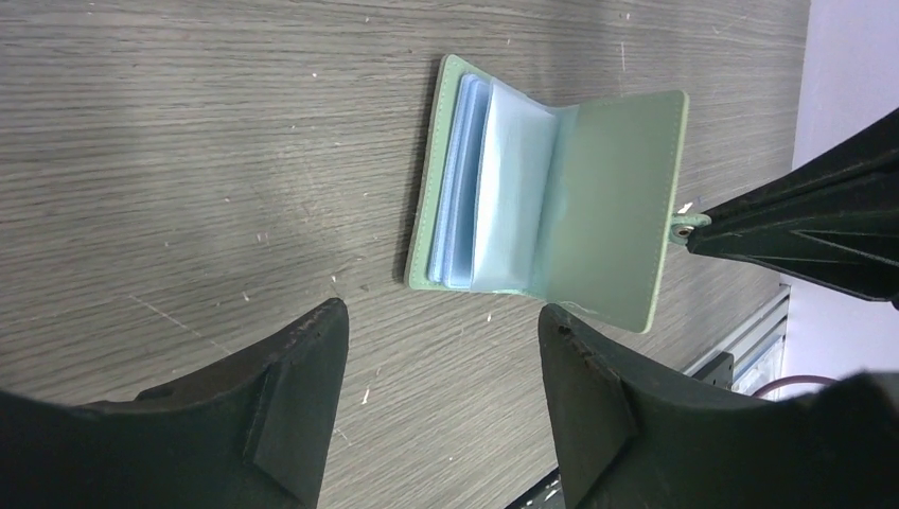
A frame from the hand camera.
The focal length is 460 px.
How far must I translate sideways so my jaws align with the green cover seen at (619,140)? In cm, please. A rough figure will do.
8 centimetres right
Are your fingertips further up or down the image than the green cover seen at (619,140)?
Down
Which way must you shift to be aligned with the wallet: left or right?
Right
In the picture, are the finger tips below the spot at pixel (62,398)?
No
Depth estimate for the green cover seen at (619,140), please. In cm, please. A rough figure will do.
21 centimetres
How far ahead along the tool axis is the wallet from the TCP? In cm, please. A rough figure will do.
8 centimetres
